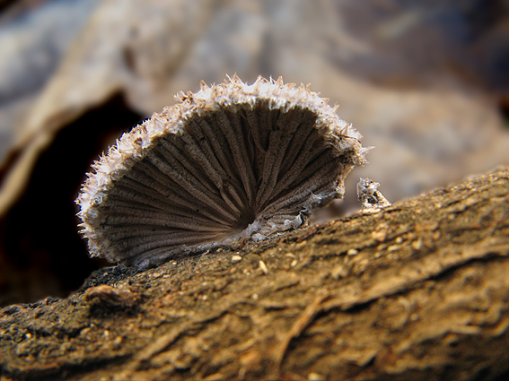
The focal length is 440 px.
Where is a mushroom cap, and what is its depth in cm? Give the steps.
Position in the image: (216, 172)
Opposite edges: (82, 223), (351, 126)
Span in the image = sqrt((351 - 82)**2 + (223 - 126)**2) = 286 px
Actual span ~ 2.1 cm
Distance from the camera = focal length * actual span / span in the image = 440 * 2.1 / 286 = 3.2 cm
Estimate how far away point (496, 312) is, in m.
0.023
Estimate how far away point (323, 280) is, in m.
0.026
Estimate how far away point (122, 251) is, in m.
0.035
